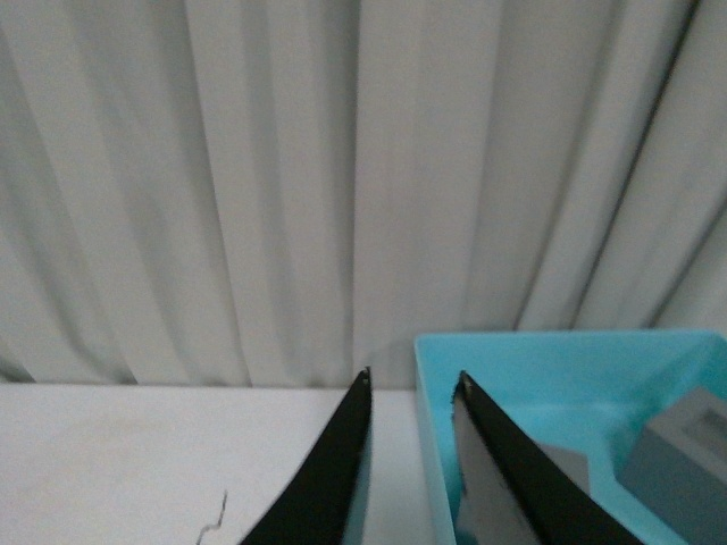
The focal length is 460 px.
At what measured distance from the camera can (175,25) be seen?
0.315 m

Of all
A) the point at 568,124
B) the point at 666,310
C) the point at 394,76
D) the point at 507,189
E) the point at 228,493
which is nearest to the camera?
the point at 394,76

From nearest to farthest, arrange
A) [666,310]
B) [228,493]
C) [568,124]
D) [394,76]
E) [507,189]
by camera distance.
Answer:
[394,76]
[568,124]
[507,189]
[228,493]
[666,310]

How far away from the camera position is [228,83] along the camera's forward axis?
32.0 cm

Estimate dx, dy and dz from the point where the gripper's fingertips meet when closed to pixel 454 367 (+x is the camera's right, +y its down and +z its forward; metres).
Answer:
(0.086, 0.070, 0.367)

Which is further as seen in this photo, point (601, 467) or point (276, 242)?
point (601, 467)

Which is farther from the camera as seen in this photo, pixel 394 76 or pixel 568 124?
pixel 568 124

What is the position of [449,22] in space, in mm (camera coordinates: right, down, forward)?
(57, -169, 296)

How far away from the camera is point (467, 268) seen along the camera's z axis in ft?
1.385

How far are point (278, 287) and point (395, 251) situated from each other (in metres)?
0.118

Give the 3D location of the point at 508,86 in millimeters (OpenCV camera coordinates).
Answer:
(109, -145, 340)

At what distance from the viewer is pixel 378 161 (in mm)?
350

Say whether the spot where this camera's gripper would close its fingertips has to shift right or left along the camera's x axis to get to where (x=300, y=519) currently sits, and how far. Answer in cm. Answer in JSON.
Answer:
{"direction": "left", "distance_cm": 1.7}

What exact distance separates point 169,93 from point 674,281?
0.480 m

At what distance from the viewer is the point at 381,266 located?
16.06 inches

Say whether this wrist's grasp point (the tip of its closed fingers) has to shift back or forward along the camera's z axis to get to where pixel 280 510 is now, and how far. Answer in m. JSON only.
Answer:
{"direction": "back", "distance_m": 0.040}

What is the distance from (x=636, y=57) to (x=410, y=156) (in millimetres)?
171

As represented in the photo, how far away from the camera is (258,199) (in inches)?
14.75

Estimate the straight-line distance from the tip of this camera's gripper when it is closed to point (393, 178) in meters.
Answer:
0.275

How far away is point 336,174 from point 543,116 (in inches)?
6.65

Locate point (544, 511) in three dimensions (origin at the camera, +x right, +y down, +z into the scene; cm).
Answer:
(2.5, 3.2, 6.3)

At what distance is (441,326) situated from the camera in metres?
0.463

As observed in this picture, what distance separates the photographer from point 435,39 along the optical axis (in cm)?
30.1

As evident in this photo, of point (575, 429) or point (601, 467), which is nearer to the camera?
point (601, 467)

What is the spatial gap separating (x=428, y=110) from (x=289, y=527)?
0.317 m

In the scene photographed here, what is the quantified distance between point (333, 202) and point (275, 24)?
138 millimetres

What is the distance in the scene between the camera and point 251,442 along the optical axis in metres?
0.468
